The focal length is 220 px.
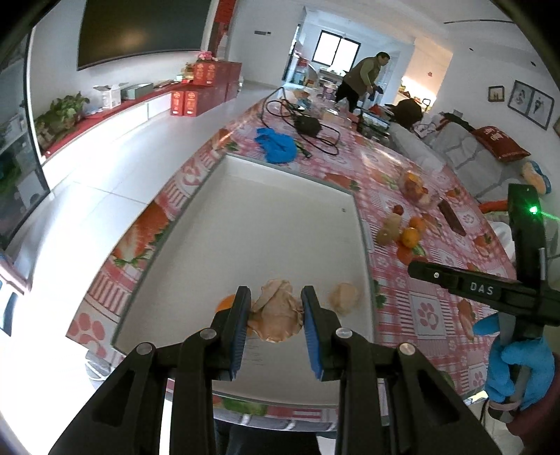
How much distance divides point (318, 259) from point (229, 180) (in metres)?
0.177

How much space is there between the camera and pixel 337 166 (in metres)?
0.448

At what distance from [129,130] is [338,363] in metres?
2.002

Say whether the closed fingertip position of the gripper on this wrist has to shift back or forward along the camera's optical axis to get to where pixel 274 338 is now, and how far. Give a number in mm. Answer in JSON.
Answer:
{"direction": "back", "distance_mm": 26}

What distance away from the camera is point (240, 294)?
4.16 inches

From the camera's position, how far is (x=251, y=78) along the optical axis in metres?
3.704

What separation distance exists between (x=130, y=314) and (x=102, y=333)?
4.4cm

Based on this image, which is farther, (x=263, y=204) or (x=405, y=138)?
(x=405, y=138)

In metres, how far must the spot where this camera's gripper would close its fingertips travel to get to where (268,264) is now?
0.099

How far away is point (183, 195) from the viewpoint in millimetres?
258

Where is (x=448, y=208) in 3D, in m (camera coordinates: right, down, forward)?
(0.529, -0.091, 0.494)

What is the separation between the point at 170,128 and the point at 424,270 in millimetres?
2062

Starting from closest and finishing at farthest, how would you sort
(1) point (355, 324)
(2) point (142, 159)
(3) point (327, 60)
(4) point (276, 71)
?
(1) point (355, 324) → (2) point (142, 159) → (4) point (276, 71) → (3) point (327, 60)

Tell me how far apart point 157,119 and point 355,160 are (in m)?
2.032

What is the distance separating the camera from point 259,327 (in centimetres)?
10.5

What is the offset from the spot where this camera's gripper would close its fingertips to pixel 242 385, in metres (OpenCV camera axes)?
(-0.026, 0.083, 0.012)

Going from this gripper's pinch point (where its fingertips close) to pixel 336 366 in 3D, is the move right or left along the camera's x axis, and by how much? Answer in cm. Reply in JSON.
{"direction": "right", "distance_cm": 2.2}

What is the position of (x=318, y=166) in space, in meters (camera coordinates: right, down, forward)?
(0.090, -0.149, 0.421)

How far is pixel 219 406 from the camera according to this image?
5.00 inches

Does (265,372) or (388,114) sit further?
(388,114)

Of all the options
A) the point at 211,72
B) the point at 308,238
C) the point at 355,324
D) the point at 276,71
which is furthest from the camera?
the point at 276,71

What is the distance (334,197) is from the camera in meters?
0.325

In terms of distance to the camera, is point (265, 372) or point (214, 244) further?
point (214, 244)

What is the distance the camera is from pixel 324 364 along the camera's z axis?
0.064 m

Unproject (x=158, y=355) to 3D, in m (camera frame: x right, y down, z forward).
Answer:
(-0.044, 0.044, 0.064)

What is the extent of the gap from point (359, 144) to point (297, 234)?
516 mm

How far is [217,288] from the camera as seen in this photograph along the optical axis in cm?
19.6
